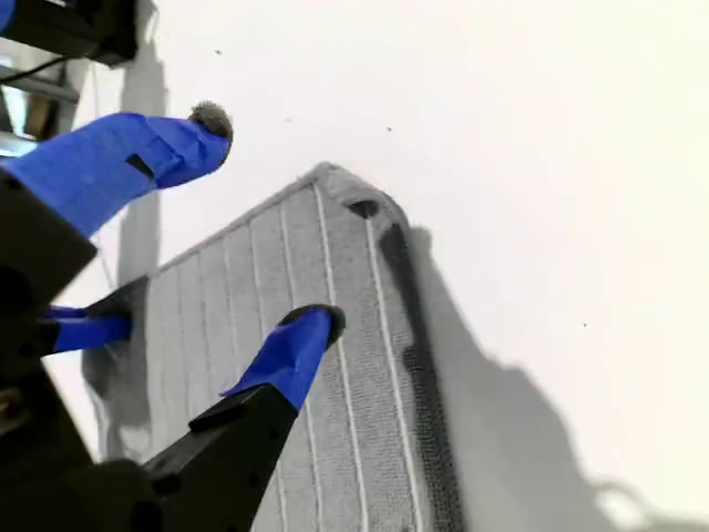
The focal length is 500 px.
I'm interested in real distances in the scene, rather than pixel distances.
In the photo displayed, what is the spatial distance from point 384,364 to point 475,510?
54mm

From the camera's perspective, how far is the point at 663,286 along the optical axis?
12.4 centimetres

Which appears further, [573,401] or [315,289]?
[315,289]

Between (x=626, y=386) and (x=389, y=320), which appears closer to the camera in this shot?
(x=626, y=386)

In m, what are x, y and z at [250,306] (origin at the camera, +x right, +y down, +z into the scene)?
(-0.052, 0.020, 0.240)

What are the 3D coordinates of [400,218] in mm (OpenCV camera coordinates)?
(15, -17, 180)

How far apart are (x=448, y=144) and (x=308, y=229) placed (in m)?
0.072

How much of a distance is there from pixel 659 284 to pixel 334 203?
120mm

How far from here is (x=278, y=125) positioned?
24.6 cm

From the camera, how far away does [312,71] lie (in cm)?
22.8

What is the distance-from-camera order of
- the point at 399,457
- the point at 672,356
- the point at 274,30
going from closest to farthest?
the point at 672,356 → the point at 399,457 → the point at 274,30

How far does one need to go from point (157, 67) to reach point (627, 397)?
0.350 meters

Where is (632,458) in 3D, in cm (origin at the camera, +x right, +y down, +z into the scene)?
(7.0, 4.9, 12.9)

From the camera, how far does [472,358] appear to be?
16.0 cm

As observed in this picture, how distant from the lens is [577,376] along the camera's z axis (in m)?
0.139

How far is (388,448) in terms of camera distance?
17.4cm

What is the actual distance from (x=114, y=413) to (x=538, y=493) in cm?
31.5

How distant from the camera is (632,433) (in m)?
0.129

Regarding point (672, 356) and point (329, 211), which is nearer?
point (672, 356)

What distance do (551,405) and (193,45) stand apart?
29.2 cm

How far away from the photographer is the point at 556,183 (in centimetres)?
14.4

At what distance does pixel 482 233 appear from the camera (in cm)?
16.1

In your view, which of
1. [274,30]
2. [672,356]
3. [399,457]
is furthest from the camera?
[274,30]
